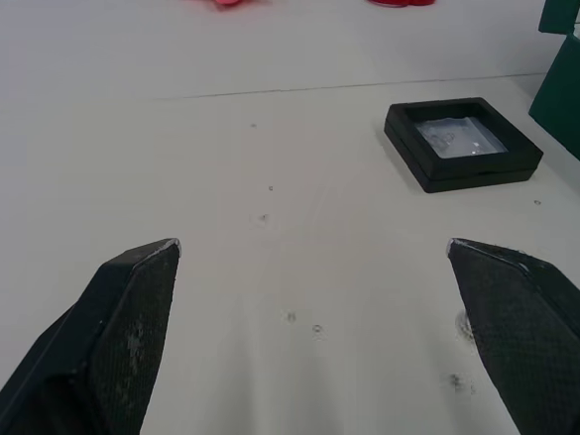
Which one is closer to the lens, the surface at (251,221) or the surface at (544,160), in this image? The surface at (251,221).
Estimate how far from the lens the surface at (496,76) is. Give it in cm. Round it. About 33 centimeters.
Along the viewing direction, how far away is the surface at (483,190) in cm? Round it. About 23 centimeters.
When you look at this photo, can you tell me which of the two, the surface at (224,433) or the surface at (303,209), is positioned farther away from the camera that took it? The surface at (303,209).
